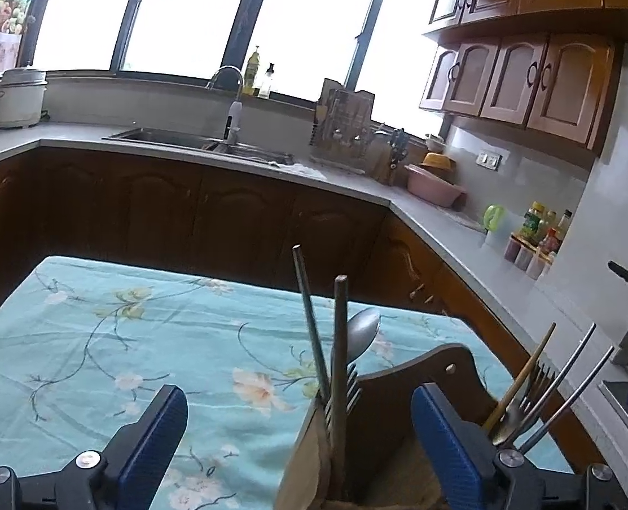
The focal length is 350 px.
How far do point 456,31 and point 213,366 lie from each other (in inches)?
72.80

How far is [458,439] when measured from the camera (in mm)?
80

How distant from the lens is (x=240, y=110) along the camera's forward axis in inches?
59.68

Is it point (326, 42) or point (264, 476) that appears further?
point (326, 42)

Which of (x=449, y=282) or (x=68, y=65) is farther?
(x=68, y=65)

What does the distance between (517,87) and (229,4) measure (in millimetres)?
1384

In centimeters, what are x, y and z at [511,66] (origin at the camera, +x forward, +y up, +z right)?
(116.7, 79.5, 81.8)

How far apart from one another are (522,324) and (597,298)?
0.424m

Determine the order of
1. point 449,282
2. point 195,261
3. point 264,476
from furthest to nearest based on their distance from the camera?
point 195,261
point 449,282
point 264,476

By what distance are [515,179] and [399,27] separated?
1060 mm

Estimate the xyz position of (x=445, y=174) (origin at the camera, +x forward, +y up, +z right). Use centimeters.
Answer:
(184.1, 45.1, 71.8)

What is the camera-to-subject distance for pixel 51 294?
38.3 cm

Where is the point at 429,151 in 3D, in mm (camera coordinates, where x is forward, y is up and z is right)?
(1877, 583, 642)

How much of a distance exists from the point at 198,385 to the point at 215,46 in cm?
173.4

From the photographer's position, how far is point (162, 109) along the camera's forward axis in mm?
1521

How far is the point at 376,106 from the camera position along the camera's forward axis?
1833 millimetres

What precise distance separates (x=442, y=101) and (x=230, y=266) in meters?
1.347

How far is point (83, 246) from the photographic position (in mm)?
1188

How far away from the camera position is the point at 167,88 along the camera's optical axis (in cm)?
149.5

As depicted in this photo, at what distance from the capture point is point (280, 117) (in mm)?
1686

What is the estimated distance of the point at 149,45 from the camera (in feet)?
4.794

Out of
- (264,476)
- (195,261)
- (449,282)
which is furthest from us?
(195,261)
